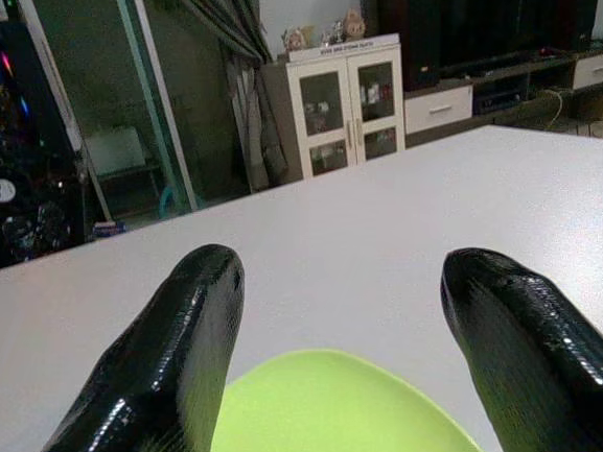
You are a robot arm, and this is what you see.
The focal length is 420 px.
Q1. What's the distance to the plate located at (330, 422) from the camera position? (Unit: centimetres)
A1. 25.5

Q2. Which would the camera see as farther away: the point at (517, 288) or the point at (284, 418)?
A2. point at (284, 418)

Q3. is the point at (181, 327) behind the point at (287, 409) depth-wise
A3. No

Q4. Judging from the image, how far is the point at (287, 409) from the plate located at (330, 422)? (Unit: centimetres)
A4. 3.0

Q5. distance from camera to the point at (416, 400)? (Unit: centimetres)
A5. 25.3

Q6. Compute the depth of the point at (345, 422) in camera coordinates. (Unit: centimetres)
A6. 25.3

